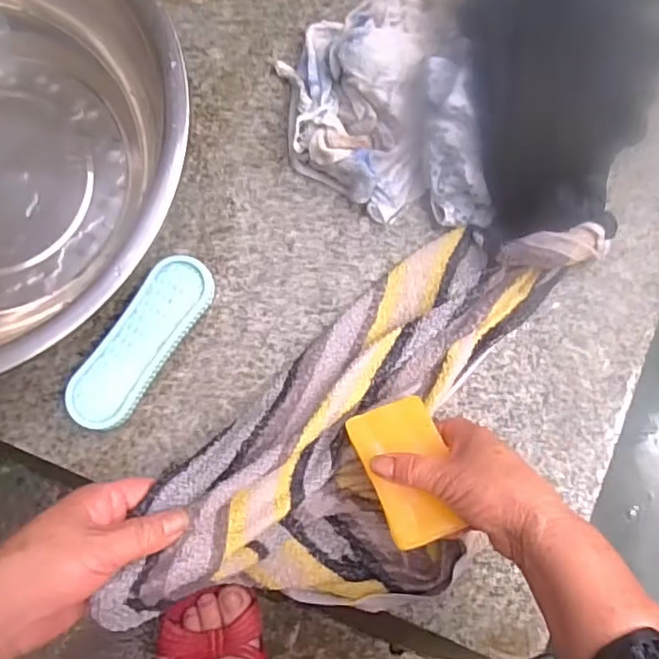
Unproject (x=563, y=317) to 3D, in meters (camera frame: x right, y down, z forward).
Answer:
(0.200, -0.011, 0.503)

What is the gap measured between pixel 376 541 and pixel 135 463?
0.673ft

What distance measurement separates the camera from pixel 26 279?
19.73 inches

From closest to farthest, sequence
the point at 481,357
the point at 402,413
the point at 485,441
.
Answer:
1. the point at 485,441
2. the point at 402,413
3. the point at 481,357

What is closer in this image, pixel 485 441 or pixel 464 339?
pixel 485 441

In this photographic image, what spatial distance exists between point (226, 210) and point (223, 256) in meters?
0.042

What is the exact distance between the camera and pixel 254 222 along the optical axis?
0.515 m

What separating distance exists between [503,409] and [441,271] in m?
0.127

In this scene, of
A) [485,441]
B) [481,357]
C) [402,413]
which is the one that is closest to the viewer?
[485,441]

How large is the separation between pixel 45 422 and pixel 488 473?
35.5 cm

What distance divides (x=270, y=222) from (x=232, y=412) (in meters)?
0.168

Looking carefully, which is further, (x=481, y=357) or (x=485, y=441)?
(x=481, y=357)

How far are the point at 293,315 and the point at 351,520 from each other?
17.4cm

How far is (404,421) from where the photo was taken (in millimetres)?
443

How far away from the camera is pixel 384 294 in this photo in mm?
499

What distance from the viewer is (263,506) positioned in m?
0.406

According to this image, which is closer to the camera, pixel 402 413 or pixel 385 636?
pixel 402 413

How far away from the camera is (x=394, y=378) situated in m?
0.482

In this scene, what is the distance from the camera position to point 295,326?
1.640ft

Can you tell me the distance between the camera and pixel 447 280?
496mm

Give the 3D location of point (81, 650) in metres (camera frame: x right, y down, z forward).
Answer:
(-0.215, 0.278, 0.510)

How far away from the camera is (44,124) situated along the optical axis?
531mm

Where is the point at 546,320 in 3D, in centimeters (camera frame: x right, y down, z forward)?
(18.6, -0.7, 50.3)
